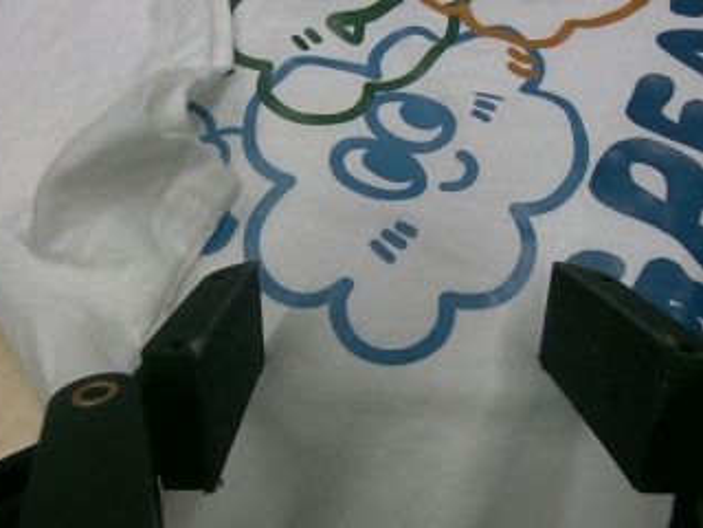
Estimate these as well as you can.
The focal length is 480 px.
distance camera to the spot at pixel [161, 58] (inches): 6
point-to-point distance the spot at pixel [302, 386]–the spot at pixel [486, 67] (inches): 4
the spot at pixel [486, 67] observed depth (inches): 6
range to the spot at pixel [675, 95] (inches): 5
the spot at pixel [385, 366] to the spot at pixel [161, 58] dist (inches): 5
